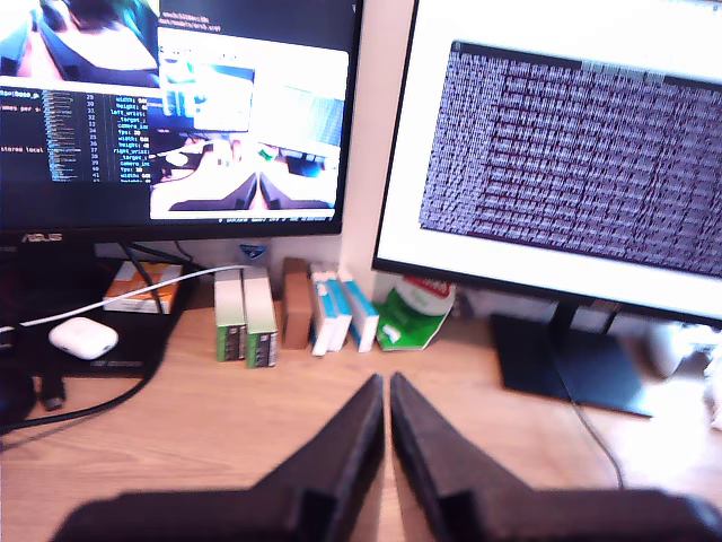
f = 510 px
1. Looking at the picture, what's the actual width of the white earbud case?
0.06 meters
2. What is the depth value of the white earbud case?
0.54 meters
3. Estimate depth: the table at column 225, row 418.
0.51 meters
